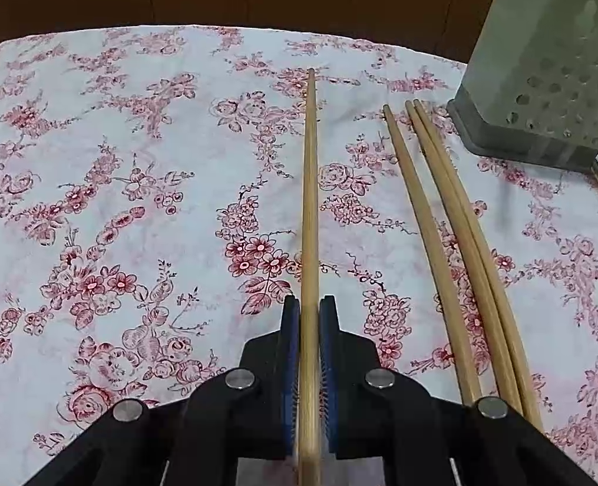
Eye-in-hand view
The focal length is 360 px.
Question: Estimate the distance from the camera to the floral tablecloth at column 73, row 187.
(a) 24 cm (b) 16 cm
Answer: (b) 16 cm

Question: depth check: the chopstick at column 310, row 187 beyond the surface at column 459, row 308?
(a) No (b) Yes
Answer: (b) Yes

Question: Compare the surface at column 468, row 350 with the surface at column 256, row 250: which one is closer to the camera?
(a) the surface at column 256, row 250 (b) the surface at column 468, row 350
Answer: (b) the surface at column 468, row 350

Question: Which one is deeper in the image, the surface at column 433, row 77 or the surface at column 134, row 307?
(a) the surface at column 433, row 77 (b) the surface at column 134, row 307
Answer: (a) the surface at column 433, row 77

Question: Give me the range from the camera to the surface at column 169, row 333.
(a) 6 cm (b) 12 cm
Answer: (b) 12 cm

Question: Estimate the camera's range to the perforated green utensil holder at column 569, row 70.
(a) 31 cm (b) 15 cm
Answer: (b) 15 cm

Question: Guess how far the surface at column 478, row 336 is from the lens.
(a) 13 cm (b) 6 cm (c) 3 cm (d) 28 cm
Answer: (a) 13 cm

